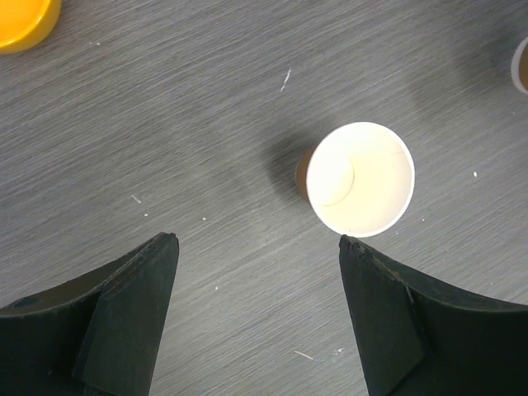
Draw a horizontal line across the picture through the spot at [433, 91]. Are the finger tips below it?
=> yes
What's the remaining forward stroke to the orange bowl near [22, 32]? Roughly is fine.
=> 0.16 m
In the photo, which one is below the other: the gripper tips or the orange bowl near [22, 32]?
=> the gripper tips
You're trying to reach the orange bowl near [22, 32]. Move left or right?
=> left
